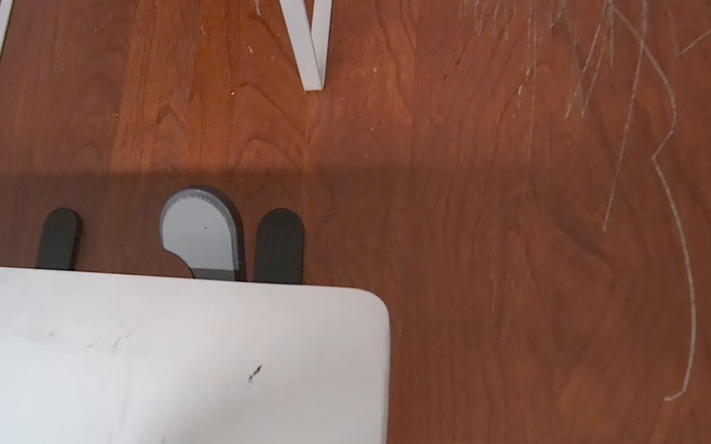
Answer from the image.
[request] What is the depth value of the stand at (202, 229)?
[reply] About 15.3 cm.
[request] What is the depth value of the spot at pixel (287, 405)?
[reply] About 11.2 cm.
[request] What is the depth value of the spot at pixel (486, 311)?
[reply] About 25.0 cm.
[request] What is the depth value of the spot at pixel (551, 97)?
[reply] About 28.6 cm.
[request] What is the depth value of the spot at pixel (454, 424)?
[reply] About 23.3 cm.
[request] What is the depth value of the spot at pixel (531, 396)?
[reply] About 23.4 cm.
